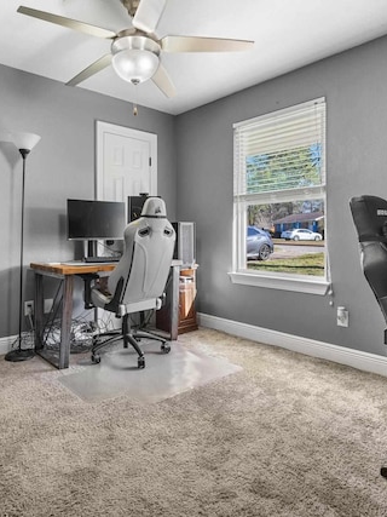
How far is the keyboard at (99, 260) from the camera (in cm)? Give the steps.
Edges: (83, 259), (119, 259)
True size ≈ 31.1 cm
Apparent size = 119 - 83 = 36 px
Focal length ≈ 380 px
Depth = focal length · true size / apparent size = 380 · 31.1 / 36 = 328.3 cm
